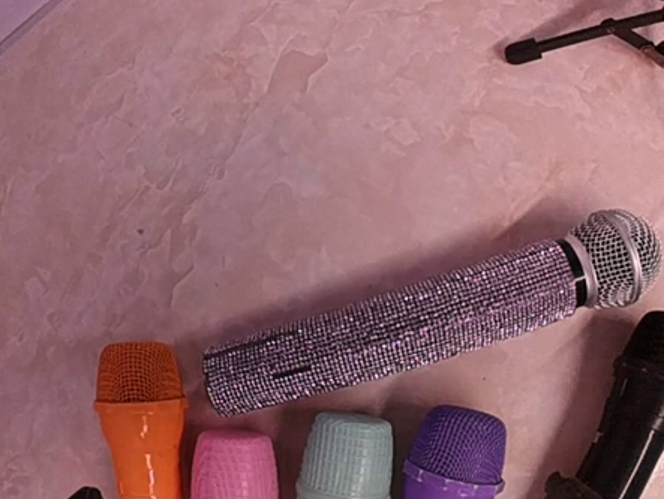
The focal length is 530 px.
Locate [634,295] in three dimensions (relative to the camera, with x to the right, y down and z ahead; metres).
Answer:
(0.149, 0.022, 0.231)

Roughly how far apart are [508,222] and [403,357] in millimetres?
101

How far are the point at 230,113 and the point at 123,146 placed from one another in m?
0.072

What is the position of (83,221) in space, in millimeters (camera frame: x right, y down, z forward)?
(-155, -18, 306)

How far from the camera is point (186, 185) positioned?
0.304 metres

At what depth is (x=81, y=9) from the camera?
1.138 feet

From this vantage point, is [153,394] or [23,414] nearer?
[153,394]

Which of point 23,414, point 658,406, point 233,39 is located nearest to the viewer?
point 658,406

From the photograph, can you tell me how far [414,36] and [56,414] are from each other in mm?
322

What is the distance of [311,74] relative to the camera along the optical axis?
1.028 feet

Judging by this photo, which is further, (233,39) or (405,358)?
(233,39)

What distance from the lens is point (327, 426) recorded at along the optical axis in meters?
0.229

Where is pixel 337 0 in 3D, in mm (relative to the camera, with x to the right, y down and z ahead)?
(5, -164, 325)

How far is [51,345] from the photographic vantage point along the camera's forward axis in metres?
0.290

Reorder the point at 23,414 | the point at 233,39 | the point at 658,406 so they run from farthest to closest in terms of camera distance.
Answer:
the point at 233,39, the point at 23,414, the point at 658,406

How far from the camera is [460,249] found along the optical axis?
281mm

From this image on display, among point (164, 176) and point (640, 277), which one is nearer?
point (640, 277)

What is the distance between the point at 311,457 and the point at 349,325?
0.063 metres

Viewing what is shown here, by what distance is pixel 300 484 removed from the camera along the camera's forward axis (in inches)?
9.00

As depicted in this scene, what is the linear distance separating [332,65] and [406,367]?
0.186 m

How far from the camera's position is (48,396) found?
0.282 metres

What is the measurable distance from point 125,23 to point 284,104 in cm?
14.4

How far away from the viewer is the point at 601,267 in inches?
8.99
